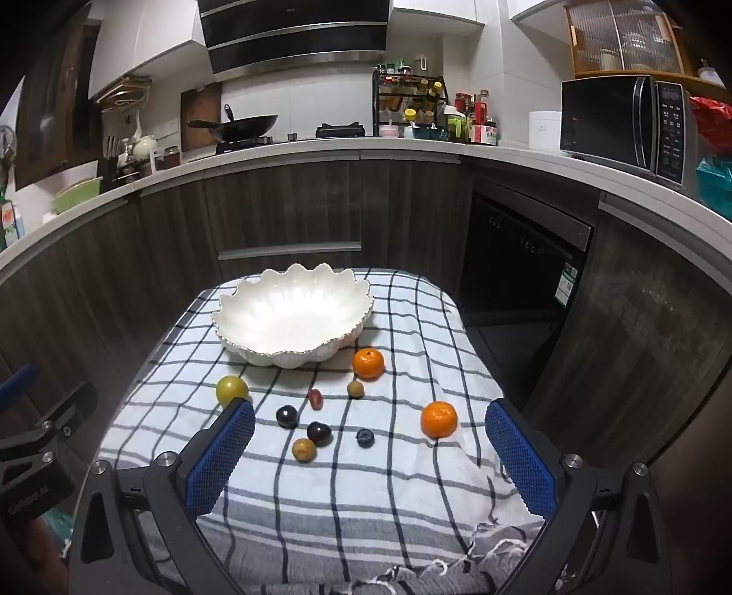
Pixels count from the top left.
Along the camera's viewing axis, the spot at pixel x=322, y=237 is 39.6 inches out.
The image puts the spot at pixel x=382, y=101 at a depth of 41.3 inches.
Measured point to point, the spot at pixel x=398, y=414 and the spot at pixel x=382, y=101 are 52.7 inches apart.
